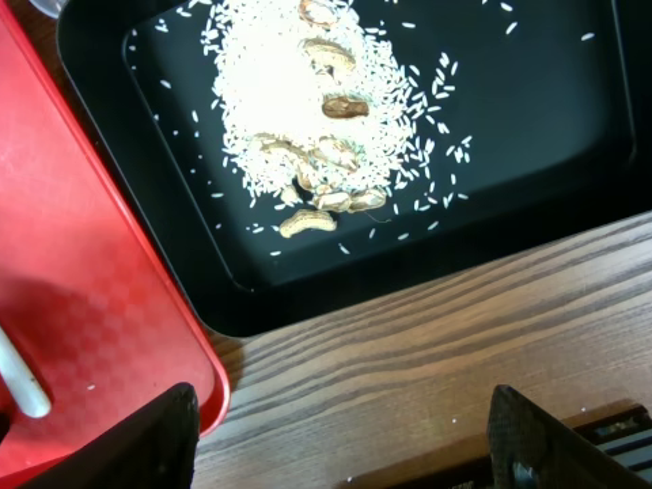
[request] What's the distance from my viewpoint to point column 537, row 413? (in millimeters) Answer in JSON.
[reply] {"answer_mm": 76}
[request] Tell me the distance from the camera to point column 247, row 91. (in millimeters) Answer in JSON.
[reply] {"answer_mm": 238}
[request] What is the true 3D distance from point column 367, row 209 to point column 537, row 413? (in millimeters) Answer in JSON.
[reply] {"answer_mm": 186}
[request] Which is closer to where the photo was taken from, point column 586, row 68 or point column 82, row 196? Answer in JSON.
[reply] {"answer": "point column 586, row 68"}
[request] From this vantage point, how far off is point column 385, row 363? (in millimeters) Answer in JSON.
[reply] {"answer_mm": 294}
[request] What's the distance from my viewpoint to point column 367, row 209? (in millimeters) Answer in JSON.
[reply] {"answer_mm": 255}
